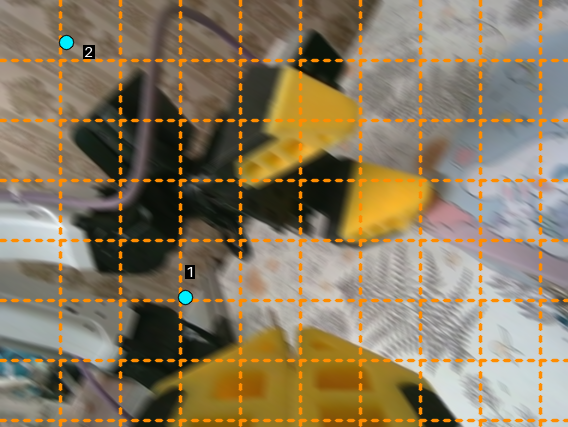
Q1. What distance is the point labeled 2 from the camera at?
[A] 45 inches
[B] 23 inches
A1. [B] 23 inches

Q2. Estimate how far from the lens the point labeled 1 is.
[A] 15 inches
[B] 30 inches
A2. [B] 30 inches

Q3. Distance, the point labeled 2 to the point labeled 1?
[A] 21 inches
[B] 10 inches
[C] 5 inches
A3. [A] 21 inches

